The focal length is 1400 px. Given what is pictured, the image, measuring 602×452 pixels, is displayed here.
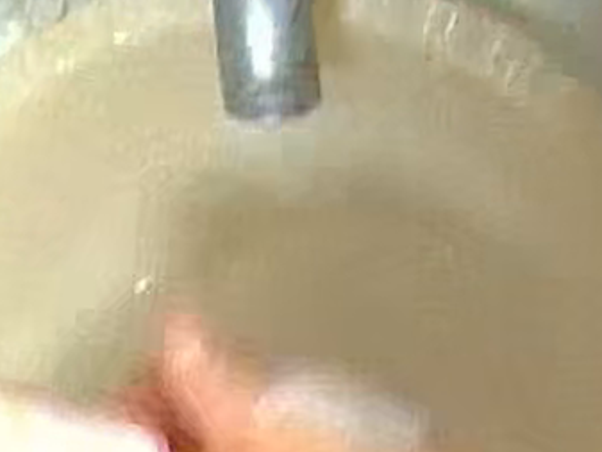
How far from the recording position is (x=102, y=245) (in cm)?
50.0

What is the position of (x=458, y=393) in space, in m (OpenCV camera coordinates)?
(0.055, 0.059, 0.492)

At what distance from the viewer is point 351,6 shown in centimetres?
43.5

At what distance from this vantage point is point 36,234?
1.612 ft

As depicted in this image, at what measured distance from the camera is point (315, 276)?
507 mm

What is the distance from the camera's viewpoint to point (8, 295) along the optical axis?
0.492m

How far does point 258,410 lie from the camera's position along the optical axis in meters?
0.282

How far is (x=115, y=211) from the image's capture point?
0.498 m

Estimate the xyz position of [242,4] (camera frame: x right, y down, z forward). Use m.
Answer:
(-0.016, -0.061, 0.381)

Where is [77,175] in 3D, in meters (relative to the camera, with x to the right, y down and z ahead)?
(-0.078, -0.018, 0.490)

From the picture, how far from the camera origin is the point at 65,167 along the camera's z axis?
19.21 inches

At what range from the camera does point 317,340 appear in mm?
510
